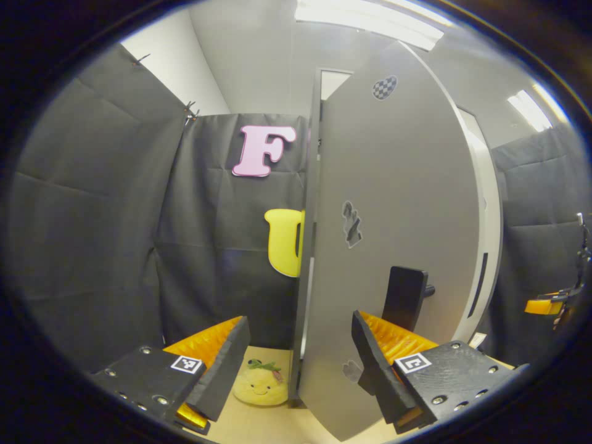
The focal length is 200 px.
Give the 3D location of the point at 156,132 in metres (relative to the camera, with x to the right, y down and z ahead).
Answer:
(-0.323, -0.235, 0.325)

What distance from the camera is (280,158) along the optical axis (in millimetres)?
435

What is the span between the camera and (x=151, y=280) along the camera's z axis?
1.048 feet

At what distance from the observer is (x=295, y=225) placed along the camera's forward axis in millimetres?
413

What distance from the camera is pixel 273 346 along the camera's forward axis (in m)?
0.387

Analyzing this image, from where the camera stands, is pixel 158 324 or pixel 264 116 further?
pixel 264 116

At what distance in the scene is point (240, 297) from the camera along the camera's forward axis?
1.247ft

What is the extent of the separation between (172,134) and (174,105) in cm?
10.3

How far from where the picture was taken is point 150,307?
29.9 centimetres

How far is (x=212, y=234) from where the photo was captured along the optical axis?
0.387 metres

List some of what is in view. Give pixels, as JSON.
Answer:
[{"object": "plush toy", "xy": [259, 383]}]

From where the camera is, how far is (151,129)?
0.994ft

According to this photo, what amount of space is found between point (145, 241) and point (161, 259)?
6.0 centimetres

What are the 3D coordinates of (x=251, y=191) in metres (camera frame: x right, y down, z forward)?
(-0.096, -0.075, 0.416)

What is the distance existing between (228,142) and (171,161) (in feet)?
0.496

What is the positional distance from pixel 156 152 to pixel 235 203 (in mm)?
241
